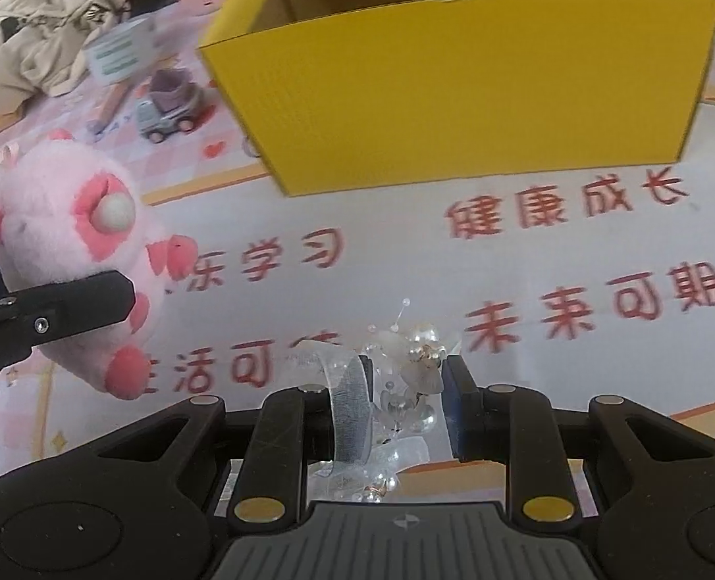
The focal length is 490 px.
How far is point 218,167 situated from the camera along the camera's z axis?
0.336m

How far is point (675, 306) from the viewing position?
205 mm

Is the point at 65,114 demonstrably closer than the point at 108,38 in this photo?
No

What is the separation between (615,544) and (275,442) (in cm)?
5.5

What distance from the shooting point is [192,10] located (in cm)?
47.2

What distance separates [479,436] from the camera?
0.094 metres

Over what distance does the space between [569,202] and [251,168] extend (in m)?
0.207

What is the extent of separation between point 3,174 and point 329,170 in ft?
0.590

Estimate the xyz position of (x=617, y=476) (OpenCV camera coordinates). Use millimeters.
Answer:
(39, 29, 64)

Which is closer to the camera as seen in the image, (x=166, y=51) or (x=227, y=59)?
(x=227, y=59)

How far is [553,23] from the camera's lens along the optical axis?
0.172 m

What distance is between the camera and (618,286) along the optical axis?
0.219m

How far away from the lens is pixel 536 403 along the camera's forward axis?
0.089 meters

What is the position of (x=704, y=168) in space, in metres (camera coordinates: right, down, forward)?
(0.203, -0.069, 0.231)

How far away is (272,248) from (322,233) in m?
0.032

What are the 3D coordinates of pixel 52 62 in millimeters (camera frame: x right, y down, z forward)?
(-387, -270, 477)

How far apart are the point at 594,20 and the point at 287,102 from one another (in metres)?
0.149

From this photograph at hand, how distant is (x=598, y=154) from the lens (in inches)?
9.52

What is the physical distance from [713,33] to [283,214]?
25.8cm

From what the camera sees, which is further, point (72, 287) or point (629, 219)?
point (629, 219)

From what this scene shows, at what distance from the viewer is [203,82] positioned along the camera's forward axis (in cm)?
39.8

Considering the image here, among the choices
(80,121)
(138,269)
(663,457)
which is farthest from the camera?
(80,121)

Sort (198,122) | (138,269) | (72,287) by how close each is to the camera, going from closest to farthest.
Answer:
(72,287) < (138,269) < (198,122)
